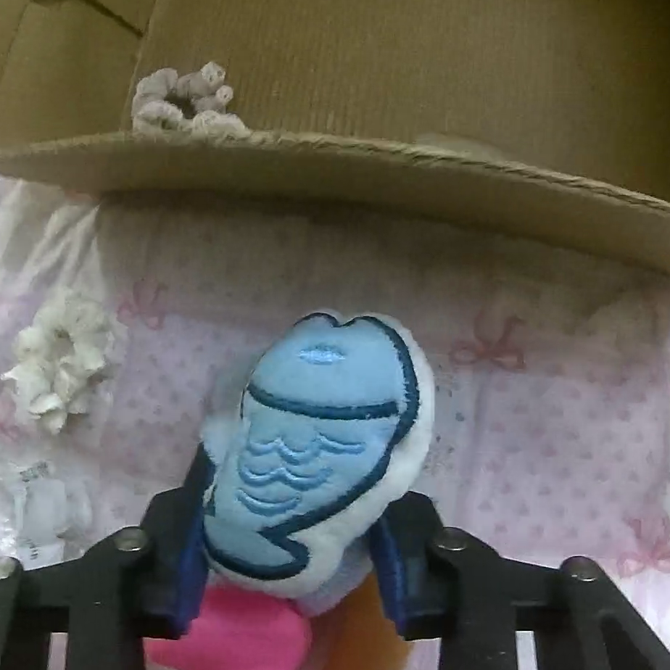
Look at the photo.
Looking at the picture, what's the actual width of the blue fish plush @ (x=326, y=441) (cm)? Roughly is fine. 4 centimetres
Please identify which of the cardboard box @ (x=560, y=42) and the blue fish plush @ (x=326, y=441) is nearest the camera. the blue fish plush
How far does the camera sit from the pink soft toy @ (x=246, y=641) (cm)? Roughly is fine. 9 centimetres
